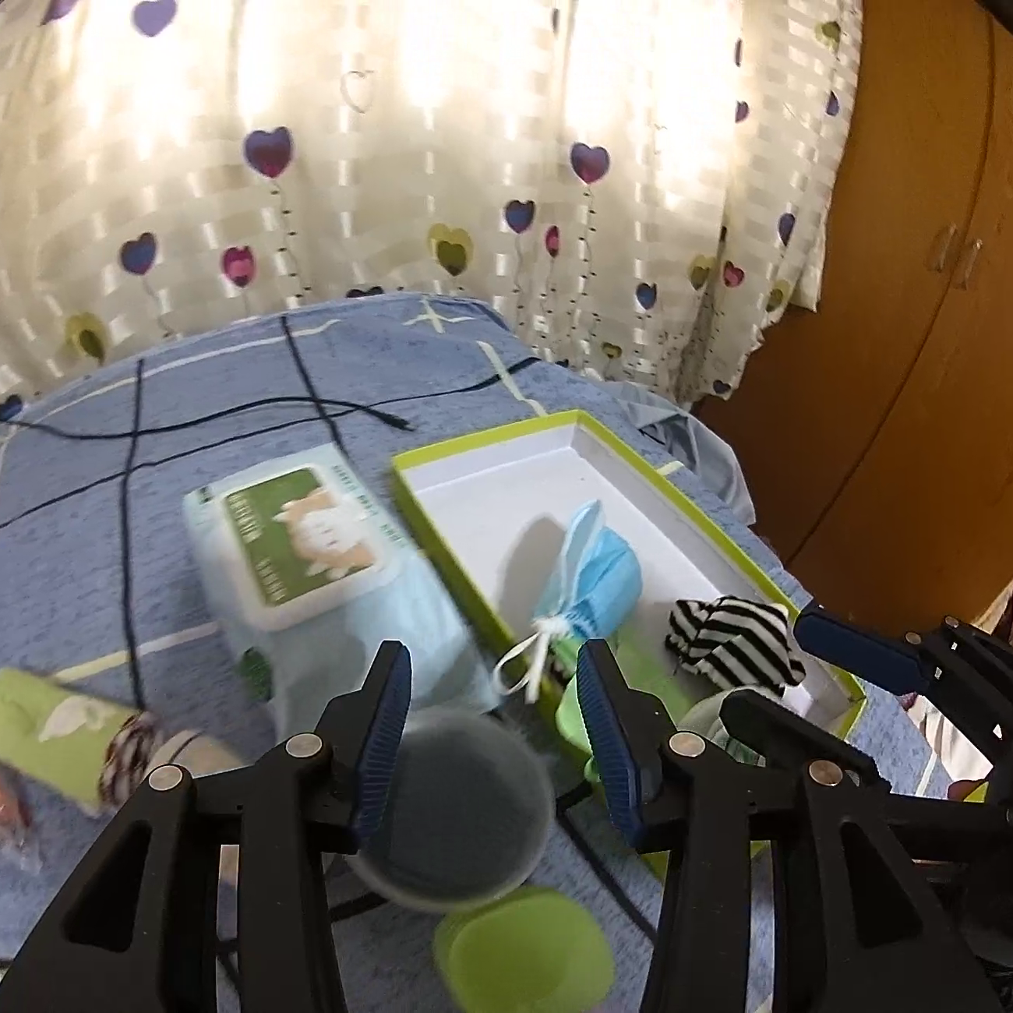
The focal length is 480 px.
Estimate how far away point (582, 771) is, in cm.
19.4
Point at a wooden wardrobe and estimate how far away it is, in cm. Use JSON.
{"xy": [874, 399], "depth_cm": 63.8}
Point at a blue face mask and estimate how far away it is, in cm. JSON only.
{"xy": [593, 589], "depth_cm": 19.9}
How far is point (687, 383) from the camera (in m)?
0.899
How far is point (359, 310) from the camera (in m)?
0.460
